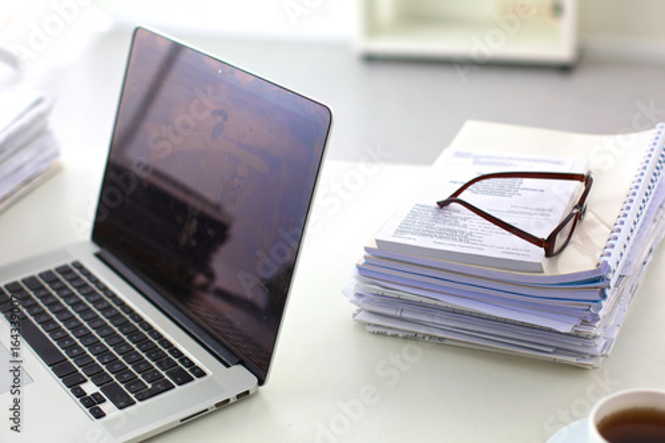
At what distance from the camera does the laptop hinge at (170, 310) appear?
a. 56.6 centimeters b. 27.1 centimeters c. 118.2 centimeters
c. 118.2 centimeters
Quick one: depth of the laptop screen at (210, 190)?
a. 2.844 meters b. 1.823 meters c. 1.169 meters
c. 1.169 meters
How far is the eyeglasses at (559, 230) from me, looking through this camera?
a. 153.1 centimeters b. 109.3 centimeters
b. 109.3 centimeters
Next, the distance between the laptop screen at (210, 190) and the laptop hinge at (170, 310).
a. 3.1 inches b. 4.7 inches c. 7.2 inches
b. 4.7 inches
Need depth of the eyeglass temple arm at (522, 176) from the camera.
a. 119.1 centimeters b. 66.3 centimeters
a. 119.1 centimeters
